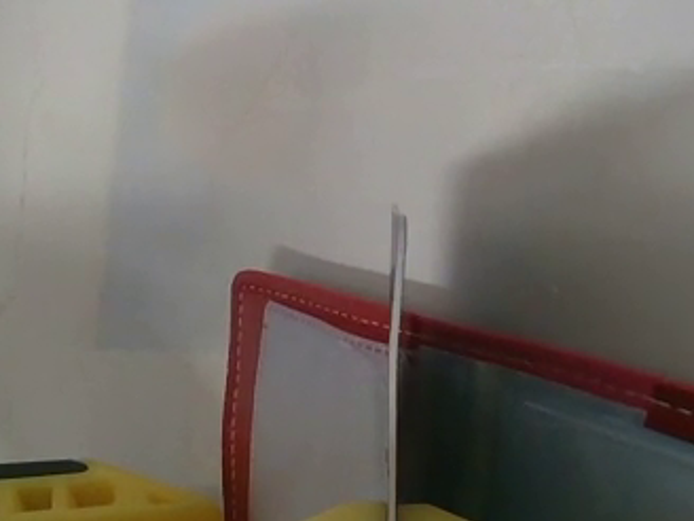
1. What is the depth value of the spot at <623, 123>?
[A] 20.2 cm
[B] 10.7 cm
B
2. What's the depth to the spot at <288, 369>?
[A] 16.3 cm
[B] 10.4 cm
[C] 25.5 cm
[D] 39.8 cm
A
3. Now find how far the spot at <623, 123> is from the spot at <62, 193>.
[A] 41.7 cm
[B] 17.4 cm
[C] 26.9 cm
C
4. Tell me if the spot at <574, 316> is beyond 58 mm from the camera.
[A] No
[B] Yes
B
